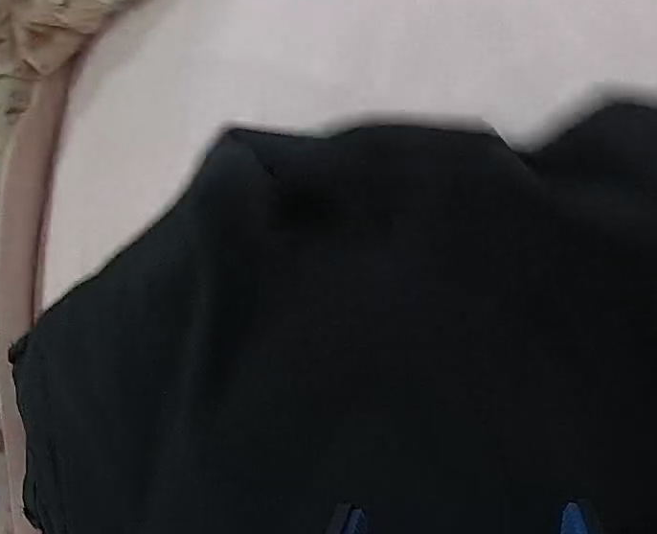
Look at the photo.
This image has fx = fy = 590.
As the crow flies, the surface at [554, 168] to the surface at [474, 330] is 2 inches.
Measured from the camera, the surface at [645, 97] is 6 inches away.
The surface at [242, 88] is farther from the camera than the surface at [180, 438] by 2 inches.
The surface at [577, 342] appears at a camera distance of 5 inches.
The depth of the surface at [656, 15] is 6 inches.
